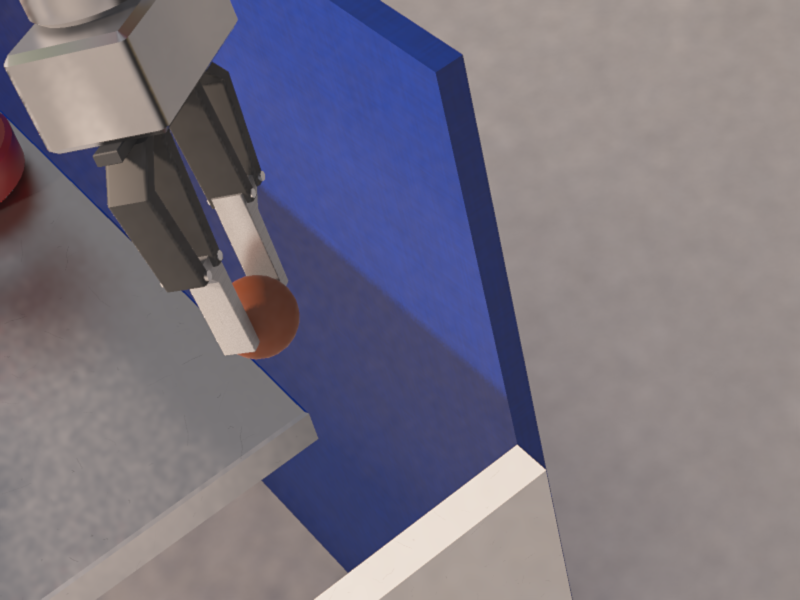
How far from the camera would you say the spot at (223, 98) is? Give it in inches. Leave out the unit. 28.1
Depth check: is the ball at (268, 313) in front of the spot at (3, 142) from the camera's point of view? yes
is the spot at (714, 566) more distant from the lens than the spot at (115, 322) yes
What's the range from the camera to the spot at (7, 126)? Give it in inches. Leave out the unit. 45.8
